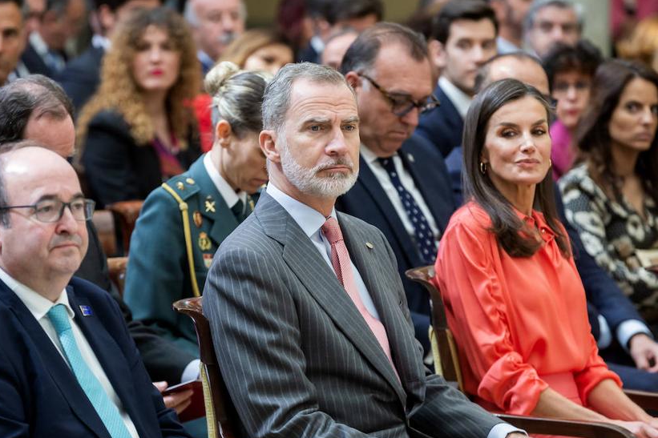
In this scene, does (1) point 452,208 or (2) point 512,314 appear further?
(1) point 452,208

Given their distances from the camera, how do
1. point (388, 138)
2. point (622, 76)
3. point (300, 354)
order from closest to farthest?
point (300, 354) → point (388, 138) → point (622, 76)

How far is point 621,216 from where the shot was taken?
30.5 feet

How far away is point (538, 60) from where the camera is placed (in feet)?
31.4

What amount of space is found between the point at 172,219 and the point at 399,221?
1059mm

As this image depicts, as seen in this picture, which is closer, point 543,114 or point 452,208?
point 543,114

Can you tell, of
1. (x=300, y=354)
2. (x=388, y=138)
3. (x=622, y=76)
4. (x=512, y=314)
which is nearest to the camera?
(x=300, y=354)

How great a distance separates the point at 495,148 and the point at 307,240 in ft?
4.32

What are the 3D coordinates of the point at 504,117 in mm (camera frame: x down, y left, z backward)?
(-307, -530, -6937)

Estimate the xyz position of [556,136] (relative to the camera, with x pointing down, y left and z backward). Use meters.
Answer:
(-0.39, -1.07, -10.84)

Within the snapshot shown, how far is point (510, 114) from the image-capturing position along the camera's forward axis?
6.93 meters

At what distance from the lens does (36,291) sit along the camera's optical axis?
5318 mm

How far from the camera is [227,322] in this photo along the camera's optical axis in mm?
5476

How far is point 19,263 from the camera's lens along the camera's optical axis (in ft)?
17.2

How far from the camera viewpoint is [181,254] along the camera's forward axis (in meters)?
7.12

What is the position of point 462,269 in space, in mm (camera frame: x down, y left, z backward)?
(147, -391, -6709)

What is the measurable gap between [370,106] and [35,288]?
2931 millimetres

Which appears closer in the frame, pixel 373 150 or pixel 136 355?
pixel 136 355

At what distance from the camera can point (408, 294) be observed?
787cm

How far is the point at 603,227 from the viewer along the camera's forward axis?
923 centimetres

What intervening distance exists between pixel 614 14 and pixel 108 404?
13153 mm

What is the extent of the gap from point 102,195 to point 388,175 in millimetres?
2541

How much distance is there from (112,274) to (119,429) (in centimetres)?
228
